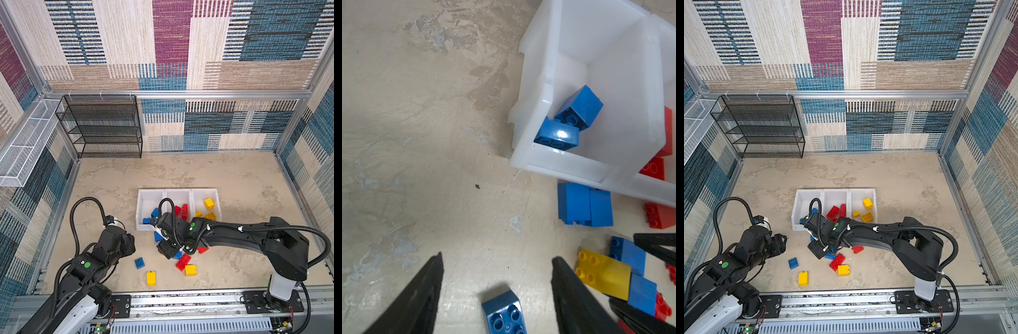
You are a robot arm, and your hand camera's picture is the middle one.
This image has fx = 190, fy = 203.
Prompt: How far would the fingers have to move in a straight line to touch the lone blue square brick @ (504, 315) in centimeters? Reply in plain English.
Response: roughly 9.7 cm

